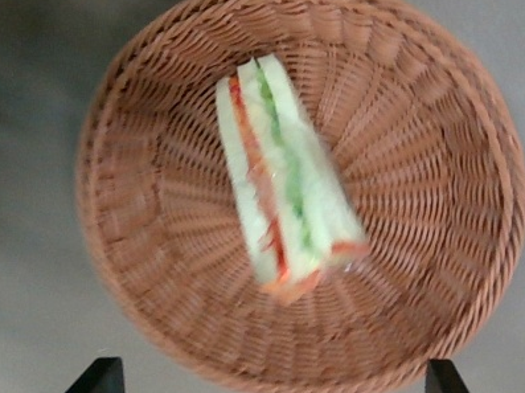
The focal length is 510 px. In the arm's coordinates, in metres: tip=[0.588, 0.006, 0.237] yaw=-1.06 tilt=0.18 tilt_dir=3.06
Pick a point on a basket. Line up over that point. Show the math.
Basket: pixel (406, 107)
Going straight down, the gripper lands at: (311, 242)
Gap right in the image ≈ 0.053 m
Gap up in the image ≈ 0.053 m
Image right, in the arm's axes = (cos(yaw), sin(yaw)) = (cos(-1.06), sin(-1.06)) = (0.489, -0.872)
Image up, in the arm's axes = (-sin(yaw), cos(yaw)) = (0.872, 0.489)
Move = gap right · image right + gap up · image up = 0.053 · (0.489, -0.872) + 0.053 · (0.872, 0.489) = (0.072, -0.020) m
New position = tip + move = (0.588, 0.006) + (0.072, -0.020) = (0.660, -0.014) m
Distance to move = √(0.072² + (-0.020)²) = 0.075 m
Lined up already (within 0.02 m)? 0.075 ≥ 0.02, so no
